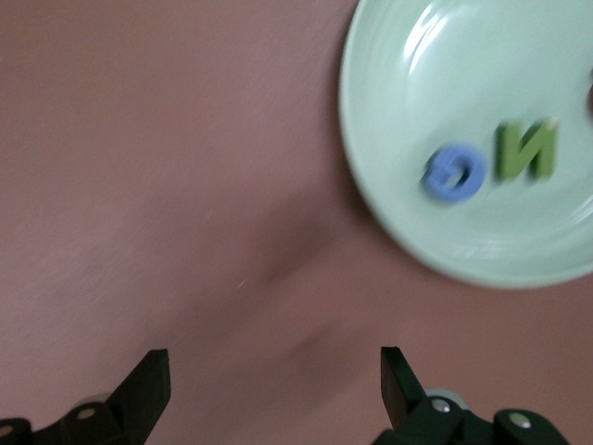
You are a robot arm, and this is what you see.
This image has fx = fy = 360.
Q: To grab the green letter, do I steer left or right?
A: right
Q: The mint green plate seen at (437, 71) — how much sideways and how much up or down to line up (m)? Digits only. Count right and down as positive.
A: [+0.086, -0.138]
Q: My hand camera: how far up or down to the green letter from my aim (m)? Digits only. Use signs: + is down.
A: -0.096
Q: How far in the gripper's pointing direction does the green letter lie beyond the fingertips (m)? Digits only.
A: 0.043
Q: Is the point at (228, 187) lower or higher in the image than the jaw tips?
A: higher
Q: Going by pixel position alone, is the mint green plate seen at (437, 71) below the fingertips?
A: no
